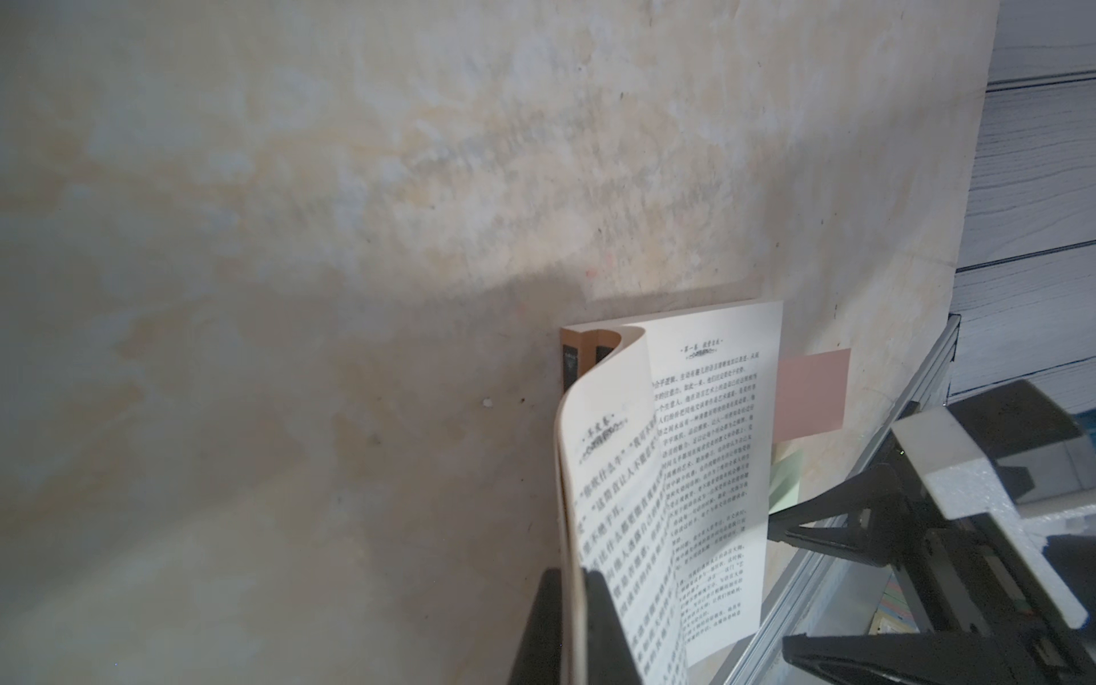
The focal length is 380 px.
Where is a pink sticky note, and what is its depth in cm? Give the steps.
Pixel: (812, 391)
Edges: (809, 435), (814, 354)
Size in pixels = √((814 − 809)² + (435 − 354)²) = 81 px
Real size ≈ 5.0 cm
Depth = focal length × real size ÷ size in pixels = 380 × 5.0 ÷ 81 = 23.5 cm
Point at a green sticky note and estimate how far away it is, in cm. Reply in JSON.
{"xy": [787, 488], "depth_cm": 30.7}
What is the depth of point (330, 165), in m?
0.09
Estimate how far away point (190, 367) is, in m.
0.09
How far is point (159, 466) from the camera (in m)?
0.09
